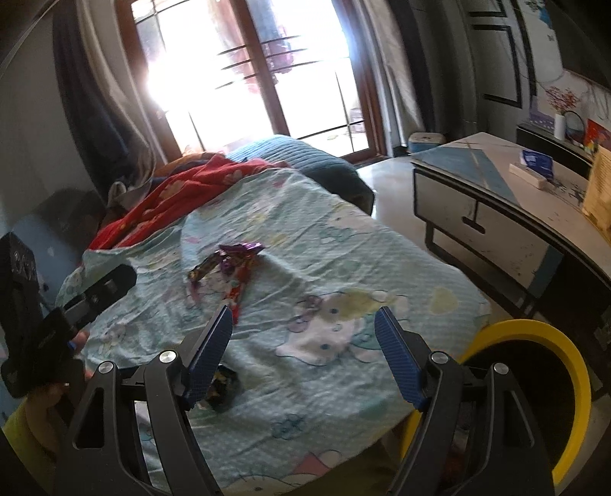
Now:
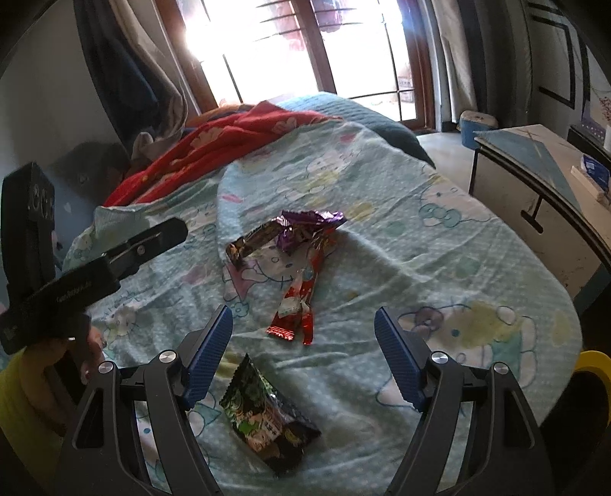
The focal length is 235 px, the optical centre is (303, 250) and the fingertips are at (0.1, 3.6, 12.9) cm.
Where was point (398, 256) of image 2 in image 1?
[297, 267]
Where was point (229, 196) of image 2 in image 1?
[190, 239]
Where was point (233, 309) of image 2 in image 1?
[193, 313]
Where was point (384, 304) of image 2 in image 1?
[285, 298]
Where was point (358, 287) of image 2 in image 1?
[269, 289]
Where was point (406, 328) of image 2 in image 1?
[298, 311]
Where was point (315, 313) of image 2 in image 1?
[242, 308]
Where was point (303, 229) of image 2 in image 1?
[236, 256]
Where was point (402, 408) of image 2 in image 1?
[289, 357]
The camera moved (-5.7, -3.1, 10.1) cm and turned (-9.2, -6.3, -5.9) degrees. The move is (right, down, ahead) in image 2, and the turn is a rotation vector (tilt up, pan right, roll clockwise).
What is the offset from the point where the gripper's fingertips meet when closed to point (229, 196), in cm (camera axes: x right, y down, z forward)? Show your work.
Same point in image 1: (190, 239)
Lens distortion: small
With the camera's turn undone = (190, 239) rotated by (9.2, 6.3, 5.9) degrees = (222, 192)
Parallax in x = 222 − 229 = -7 px, too small to triangulate
Estimated depth ≈ 32.2 cm
Right of the camera ≈ -10.8 cm
Down from the camera ≈ -7.8 cm
Offset = (right, down, depth) − fingertips = (-10.8, -7.8, 32.2) − (0.1, 3.6, 12.9) = (-10.9, -11.4, 19.3) cm
Is that point where the fingertips would close? no
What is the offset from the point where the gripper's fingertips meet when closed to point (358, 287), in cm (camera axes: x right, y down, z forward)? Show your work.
Same point in image 1: (269, 289)
Lens distortion: small
With the camera's turn undone = (269, 289) rotated by (9.2, 6.3, 5.9) degrees = (294, 248)
Parallax in x = 294 − 358 = -64 px
Pixels from centre = 294 − 303 = -9 px
Depth = (focal length × move right − pixels from centre × move ahead) / parallax = (235 × (-5.7) − (-9) × 10.1) / (-64) = (-1339.5 − (-90.9)) / (-64) = -1248.6 / (-64) = 19.5 cm
Right of the camera = (x − centre x) × depth / focal length = (358 − 303) × 19.5 / 235 = 4.6 cm
Down from the camera = (y − centre y) × depth / focal length = (287 − 250) × 19.5 / 235 = 3.1 cm
Offset = (right, down, depth) − fingertips = (4.6, 3.1, 19.5) − (0.1, 3.6, 12.9) = (4.5, -0.5, 6.6) cm
Is that point where the fingertips would close? no
